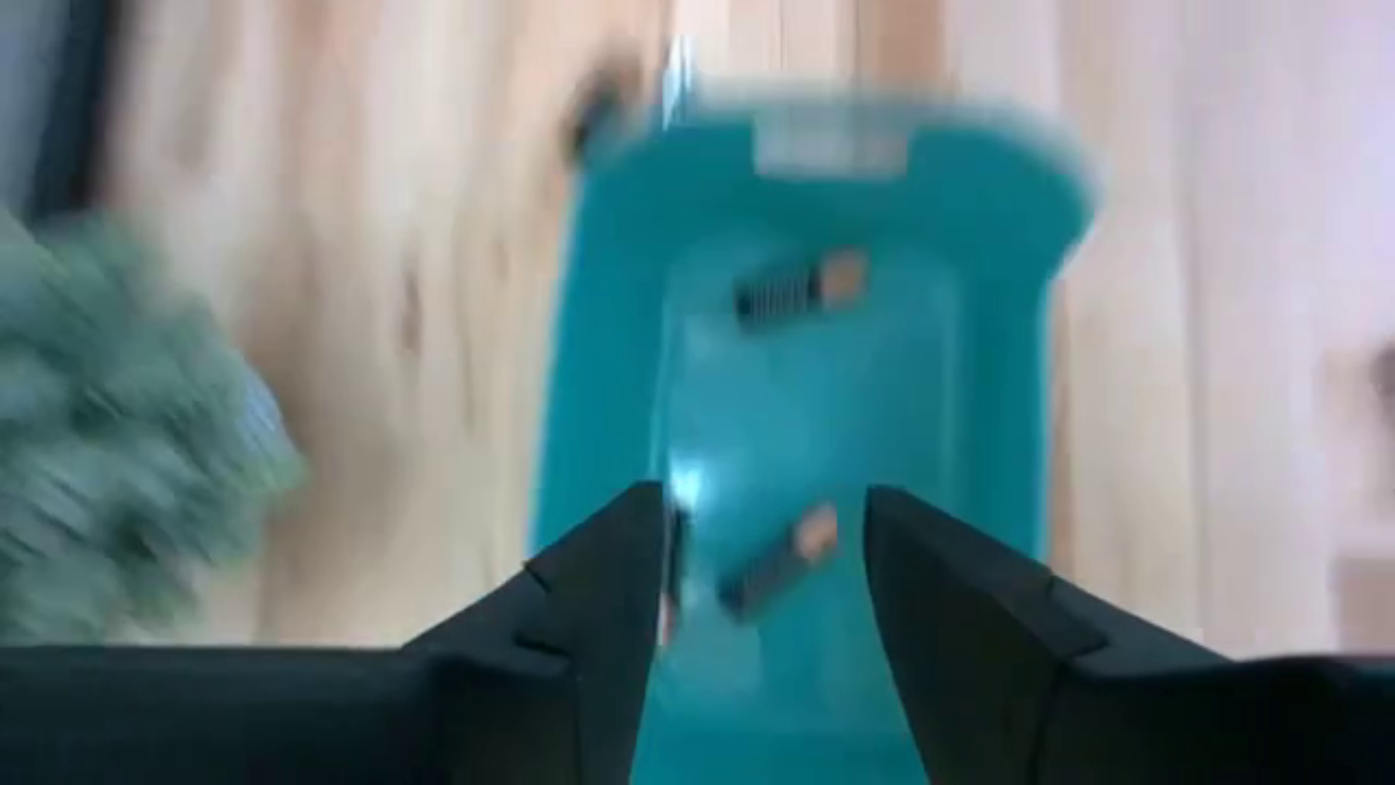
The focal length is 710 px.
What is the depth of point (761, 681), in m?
0.251
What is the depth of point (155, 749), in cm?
3.5
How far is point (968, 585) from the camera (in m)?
0.073
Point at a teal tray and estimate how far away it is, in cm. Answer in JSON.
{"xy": [883, 393], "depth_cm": 26.3}
